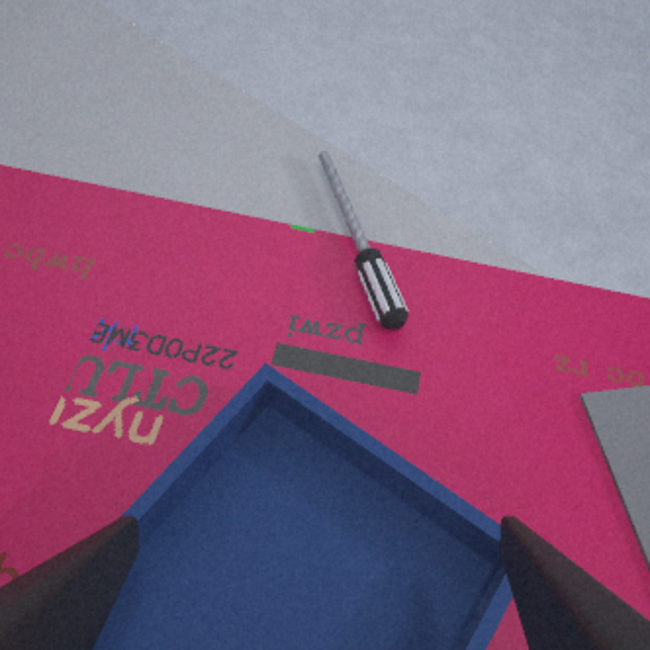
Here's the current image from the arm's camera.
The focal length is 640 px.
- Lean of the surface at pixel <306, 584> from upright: 90 deg
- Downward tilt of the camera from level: 57 deg
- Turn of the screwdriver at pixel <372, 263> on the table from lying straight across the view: 73 deg
